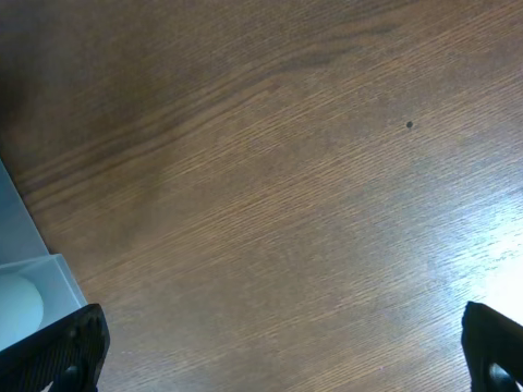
**State whether the container at (4, 289) appears left or right of the gripper.**
Left.

**How much distance separates the camera from the container at (4, 289)? I need it in centimetres.**
26.0 centimeters.

